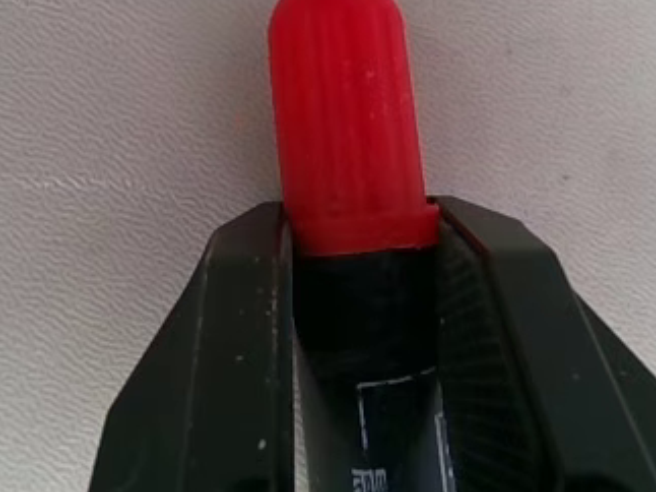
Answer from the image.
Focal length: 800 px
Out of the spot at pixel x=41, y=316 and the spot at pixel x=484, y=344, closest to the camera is the spot at pixel x=484, y=344.
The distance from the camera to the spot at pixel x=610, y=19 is 10.8 cm.
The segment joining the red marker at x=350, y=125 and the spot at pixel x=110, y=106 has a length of 3.2 cm.
